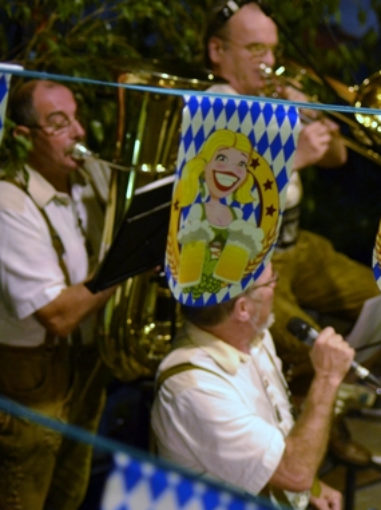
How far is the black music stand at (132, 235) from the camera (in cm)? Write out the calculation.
Edge pixels: (171, 175), (111, 287)
Physical span ~ 29.5 cm
Apparent span = sqrt((171 - 111)**2 + (287 - 175)**2) = 127 px
Focal length ~ 2290 px
Depth = focal length * physical span / apparent span = 2290 * 29.5 / 127 = 531.9 cm
